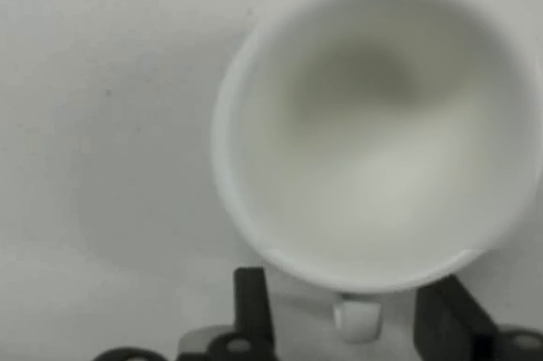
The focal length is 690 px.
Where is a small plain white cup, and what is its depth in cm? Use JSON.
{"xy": [381, 125], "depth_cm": 16.4}
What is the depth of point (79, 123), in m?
0.181
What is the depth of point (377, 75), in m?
0.160
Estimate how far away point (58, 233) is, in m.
0.193
